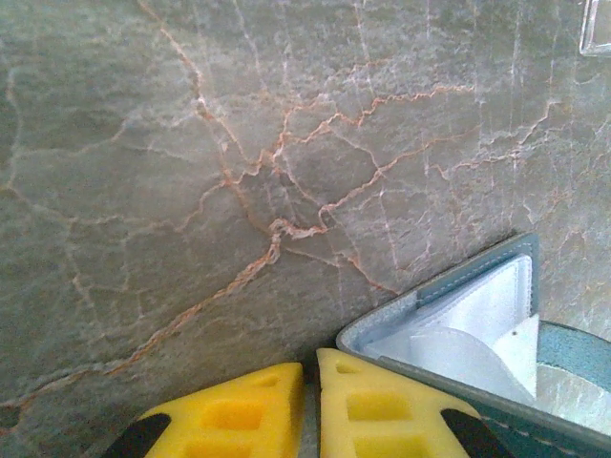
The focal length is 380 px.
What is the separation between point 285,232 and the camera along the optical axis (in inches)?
3.20

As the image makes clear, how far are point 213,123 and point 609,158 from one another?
0.17m

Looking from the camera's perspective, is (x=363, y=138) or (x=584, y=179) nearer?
(x=363, y=138)

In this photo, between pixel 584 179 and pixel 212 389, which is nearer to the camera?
pixel 212 389

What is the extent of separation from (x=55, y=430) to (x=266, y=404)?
0.122ft

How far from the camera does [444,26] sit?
0.09 metres

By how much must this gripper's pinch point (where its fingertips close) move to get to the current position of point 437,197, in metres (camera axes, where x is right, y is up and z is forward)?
(0.037, 0.044, 0.011)

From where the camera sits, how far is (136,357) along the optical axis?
7.0 centimetres

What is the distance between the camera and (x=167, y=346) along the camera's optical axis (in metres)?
0.07

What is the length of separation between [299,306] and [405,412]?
32 millimetres

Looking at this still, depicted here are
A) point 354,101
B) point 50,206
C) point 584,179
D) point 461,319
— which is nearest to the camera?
point 50,206

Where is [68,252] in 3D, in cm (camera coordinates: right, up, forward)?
(-3.8, -0.4, 6.0)

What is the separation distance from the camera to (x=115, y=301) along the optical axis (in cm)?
6.6

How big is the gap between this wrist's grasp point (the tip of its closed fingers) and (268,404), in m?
0.03

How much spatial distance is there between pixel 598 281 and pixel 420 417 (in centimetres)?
17.4

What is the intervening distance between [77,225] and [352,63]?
6.2 cm

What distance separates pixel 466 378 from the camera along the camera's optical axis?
0.12m

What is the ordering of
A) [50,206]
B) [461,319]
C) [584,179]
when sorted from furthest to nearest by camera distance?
[584,179] > [461,319] > [50,206]

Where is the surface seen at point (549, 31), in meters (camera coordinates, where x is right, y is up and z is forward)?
(0.077, 0.061, 0.115)

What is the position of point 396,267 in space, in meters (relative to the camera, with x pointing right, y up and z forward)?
(0.026, -0.010, 0.102)

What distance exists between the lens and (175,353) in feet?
0.24

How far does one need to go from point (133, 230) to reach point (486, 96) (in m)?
0.10

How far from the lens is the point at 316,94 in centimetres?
7.7

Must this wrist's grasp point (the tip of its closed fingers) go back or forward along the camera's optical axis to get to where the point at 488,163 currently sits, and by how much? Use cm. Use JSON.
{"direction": "forward", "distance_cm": 2.0}

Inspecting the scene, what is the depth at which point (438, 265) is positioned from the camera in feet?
0.37

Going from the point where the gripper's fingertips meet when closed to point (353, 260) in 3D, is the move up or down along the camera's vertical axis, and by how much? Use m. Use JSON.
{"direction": "up", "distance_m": 0.027}

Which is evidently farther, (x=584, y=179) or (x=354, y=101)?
(x=584, y=179)
